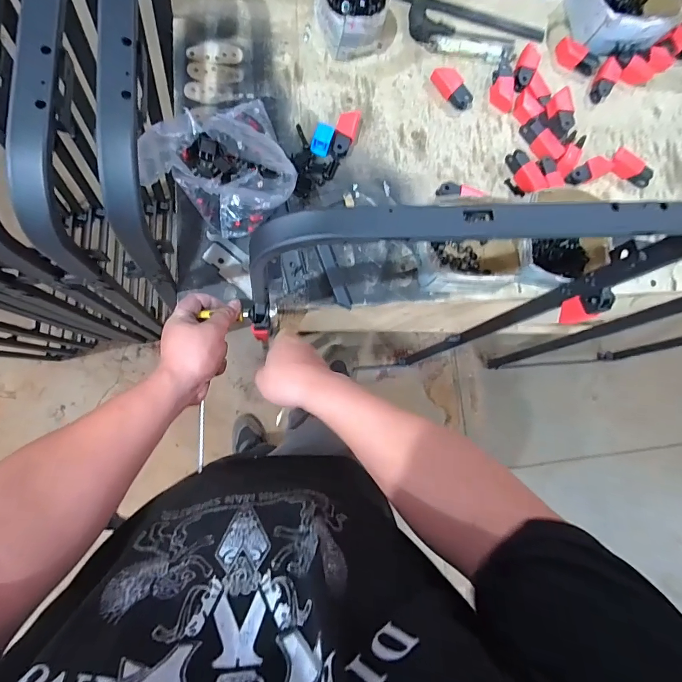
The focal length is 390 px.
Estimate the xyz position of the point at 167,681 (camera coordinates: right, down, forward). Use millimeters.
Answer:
(-91, 175, 210)

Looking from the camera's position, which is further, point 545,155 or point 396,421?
point 545,155

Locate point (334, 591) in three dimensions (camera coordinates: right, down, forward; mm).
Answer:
(-6, 160, 267)

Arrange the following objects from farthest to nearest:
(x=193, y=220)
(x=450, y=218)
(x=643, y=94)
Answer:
(x=643, y=94)
(x=193, y=220)
(x=450, y=218)

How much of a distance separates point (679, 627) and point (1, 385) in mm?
1569

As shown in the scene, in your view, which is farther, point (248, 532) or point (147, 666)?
point (248, 532)

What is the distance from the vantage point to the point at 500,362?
151.7 centimetres

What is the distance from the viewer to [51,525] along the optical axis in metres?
0.29

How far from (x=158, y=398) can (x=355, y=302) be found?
1.200 ft

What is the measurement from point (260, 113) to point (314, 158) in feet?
0.38

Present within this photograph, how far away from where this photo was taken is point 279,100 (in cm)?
66.2

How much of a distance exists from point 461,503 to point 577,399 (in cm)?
160.7

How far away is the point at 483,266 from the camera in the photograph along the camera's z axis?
705 mm

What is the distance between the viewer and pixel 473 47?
2.463 ft

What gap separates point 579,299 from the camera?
619mm

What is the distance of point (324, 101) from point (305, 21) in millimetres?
166

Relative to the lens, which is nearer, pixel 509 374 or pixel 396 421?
pixel 396 421

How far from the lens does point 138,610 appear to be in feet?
0.83

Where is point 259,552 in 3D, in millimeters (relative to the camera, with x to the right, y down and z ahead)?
(-61, 153, 296)

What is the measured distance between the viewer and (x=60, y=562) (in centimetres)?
30.0

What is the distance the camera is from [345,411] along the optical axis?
1.328ft

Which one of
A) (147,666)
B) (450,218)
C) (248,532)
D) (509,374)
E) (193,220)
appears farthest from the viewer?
(509,374)

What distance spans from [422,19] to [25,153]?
2.510ft
